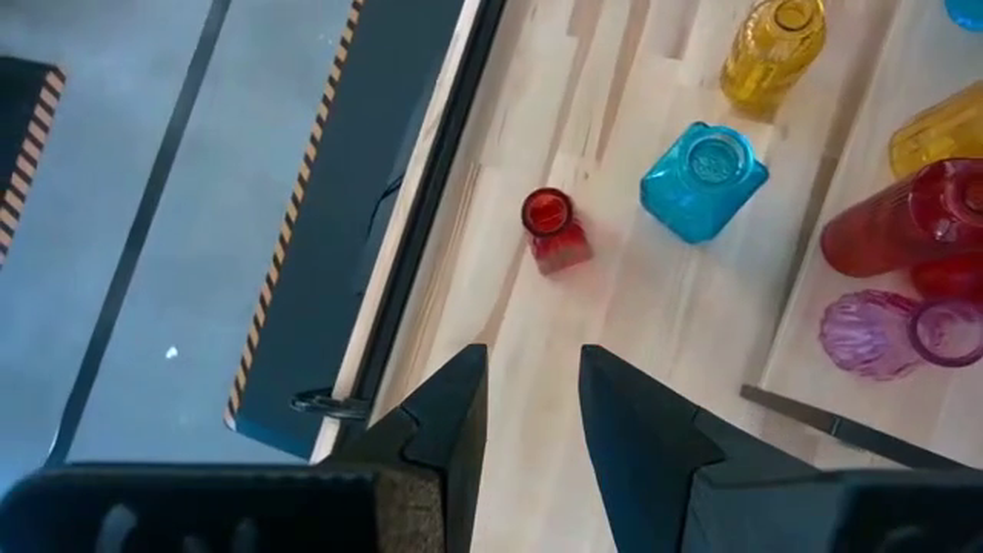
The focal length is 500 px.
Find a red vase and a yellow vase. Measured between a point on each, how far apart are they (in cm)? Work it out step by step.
Red vase: pixel (913, 225), depth ≈ 26.6 cm
Yellow vase: pixel (779, 39), depth ≈ 35.6 cm
Gap in the image plane ≈ 14.6 cm
Depth gap = 35.6 - 26.6 = 9.0 cm
Straight-line distance = sqrt(gap in the image plane^2 + depth gap^2) = sqrt(14.6^2 + 9.0^2) = 17.2 cm
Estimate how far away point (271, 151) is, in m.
1.552
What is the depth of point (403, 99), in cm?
144.9
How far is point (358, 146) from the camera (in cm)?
146.4
